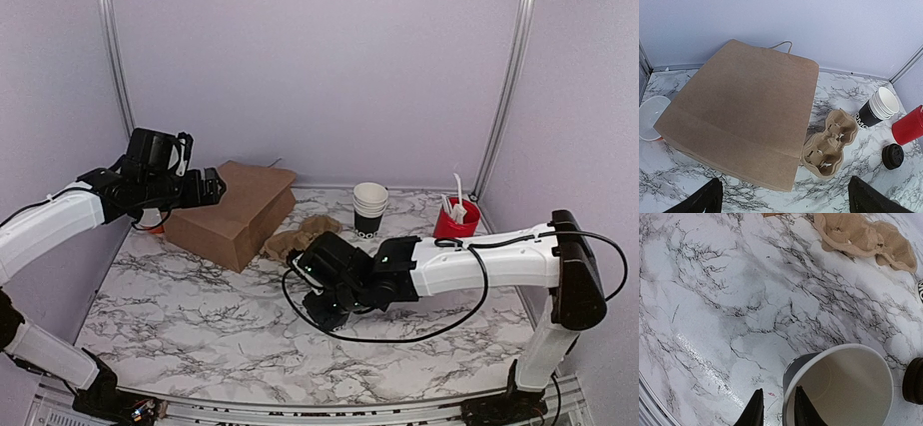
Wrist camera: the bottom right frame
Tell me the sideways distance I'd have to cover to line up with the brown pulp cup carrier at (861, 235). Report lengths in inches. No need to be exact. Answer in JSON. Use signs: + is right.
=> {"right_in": 5}
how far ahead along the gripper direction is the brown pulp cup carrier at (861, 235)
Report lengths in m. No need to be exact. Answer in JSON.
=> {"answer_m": 0.18}
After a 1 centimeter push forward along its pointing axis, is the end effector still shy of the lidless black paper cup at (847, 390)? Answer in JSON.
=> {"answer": true}
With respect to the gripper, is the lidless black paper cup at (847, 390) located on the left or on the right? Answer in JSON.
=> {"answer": "right"}
